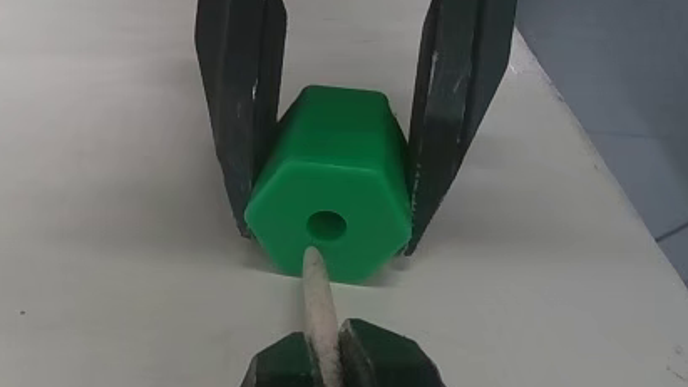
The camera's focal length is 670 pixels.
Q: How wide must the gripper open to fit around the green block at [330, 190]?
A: 2.9 centimeters
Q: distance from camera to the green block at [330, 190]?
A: 11.9 centimeters
